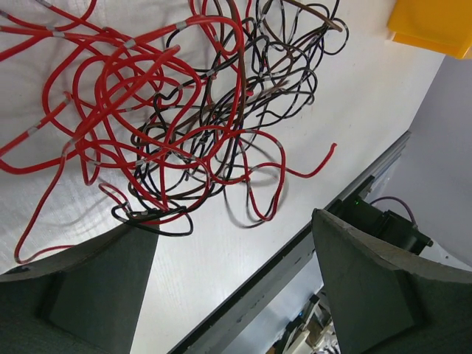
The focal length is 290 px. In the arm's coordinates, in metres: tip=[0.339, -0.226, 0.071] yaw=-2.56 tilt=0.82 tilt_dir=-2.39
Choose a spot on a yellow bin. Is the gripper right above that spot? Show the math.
Yellow bin: pixel (435, 25)
Spot straight below the gripper: (170, 167)
Gap right in the image ~ 0.274 m
Gap up in the image ~ 0.036 m
Image right, in the arm's axes = (cos(yaw), sin(yaw)) = (cos(-2.56), sin(-2.56)) = (-0.836, -0.549)
Image up, in the arm's axes = (-sin(yaw), cos(yaw)) = (0.549, -0.836)
Move = gap right * image right + gap up * image up = 0.274 * (-0.836, -0.549) + 0.036 * (0.549, -0.836) = (-0.209, -0.181) m
Target = tip + move = (0.339, -0.226) + (-0.209, -0.181) = (0.130, -0.407) m
Distance to move = sqrt((-0.209)**2 + (-0.181)**2) = 0.276 m
Lined up (within 0.02 m)? 0.276 >= 0.02, so no
